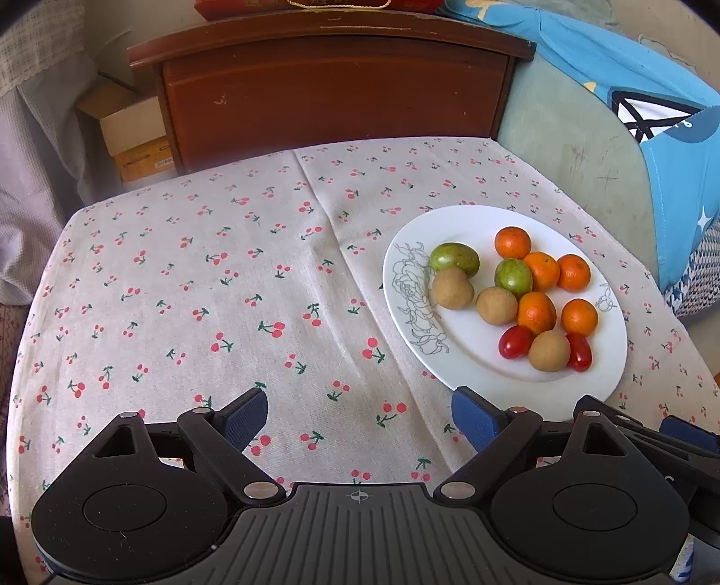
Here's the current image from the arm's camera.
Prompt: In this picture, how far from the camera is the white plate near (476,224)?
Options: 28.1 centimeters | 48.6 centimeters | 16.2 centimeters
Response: 28.1 centimeters

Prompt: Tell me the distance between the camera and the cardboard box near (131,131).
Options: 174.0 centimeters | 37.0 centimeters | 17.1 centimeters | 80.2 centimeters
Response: 37.0 centimeters

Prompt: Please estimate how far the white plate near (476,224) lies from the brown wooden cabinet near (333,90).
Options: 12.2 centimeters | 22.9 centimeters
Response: 22.9 centimeters

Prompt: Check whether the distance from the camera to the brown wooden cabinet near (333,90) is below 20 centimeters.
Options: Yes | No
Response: No

